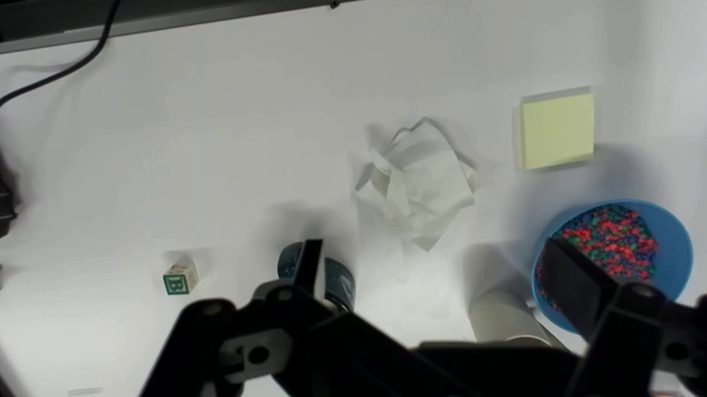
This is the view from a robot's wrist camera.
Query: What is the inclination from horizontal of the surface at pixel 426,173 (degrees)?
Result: 2
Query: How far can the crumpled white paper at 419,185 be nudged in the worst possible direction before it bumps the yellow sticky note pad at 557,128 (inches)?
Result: 2
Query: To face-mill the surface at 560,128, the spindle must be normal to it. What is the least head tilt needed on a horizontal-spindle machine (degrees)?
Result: 89
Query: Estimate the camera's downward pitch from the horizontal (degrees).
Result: 71
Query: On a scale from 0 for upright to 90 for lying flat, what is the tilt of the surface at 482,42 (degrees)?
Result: 90
